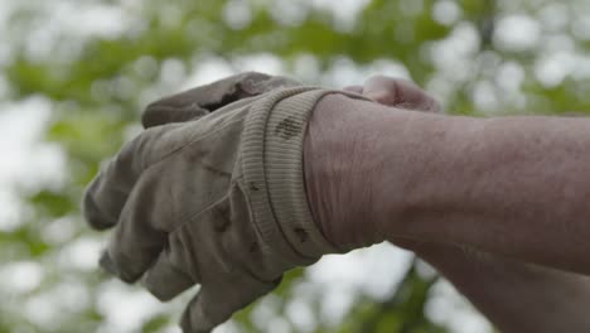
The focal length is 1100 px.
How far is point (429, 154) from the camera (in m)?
0.49
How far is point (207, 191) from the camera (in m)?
0.58
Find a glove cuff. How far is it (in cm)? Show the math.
Pixel: (283, 173)
Endpoints: (276, 91), (290, 262)
Apparent span = sqrt((290 - 276)**2 + (262 - 91)**2) = 172 px
True span ~ 8.5 cm
Distance = focal length * true span / apparent span = 1100 * 8.5 / 172 = 54.4 cm
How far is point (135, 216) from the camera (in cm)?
61.5
